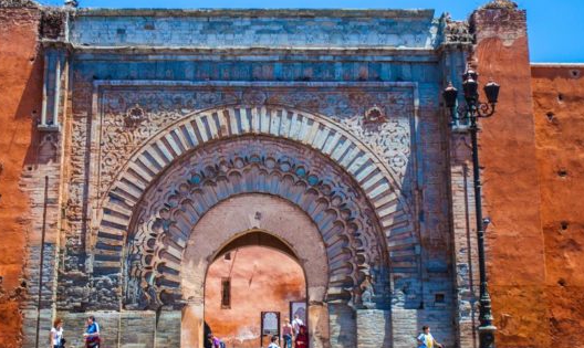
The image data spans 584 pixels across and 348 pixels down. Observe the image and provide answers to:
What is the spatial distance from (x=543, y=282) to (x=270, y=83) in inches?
218

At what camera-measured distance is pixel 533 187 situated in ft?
42.7

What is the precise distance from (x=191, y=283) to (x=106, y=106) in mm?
3319

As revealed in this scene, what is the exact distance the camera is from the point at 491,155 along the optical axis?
1308 cm

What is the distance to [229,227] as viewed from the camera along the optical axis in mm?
13002

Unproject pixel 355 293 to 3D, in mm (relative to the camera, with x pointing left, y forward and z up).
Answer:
(-1035, 12760, -1948)

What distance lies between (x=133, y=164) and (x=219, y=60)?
2.34 m

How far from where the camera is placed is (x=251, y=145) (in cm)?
1318

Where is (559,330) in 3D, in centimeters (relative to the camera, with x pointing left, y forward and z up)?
(-435, 1290, -256)

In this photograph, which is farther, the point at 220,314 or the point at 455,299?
the point at 220,314

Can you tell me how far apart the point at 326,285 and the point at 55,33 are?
6.28m

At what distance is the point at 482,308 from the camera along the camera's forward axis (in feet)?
35.4

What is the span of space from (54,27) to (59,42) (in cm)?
50

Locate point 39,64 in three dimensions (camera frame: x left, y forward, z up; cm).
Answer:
(426, 1294, 185)

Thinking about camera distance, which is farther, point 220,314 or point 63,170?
point 220,314

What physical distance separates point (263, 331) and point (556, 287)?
11836 mm

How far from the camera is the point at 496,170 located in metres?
13.0

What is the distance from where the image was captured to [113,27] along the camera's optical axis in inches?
528

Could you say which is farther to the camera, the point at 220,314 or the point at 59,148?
the point at 220,314

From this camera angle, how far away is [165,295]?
12.6 meters

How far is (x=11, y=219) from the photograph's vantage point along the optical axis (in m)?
12.4
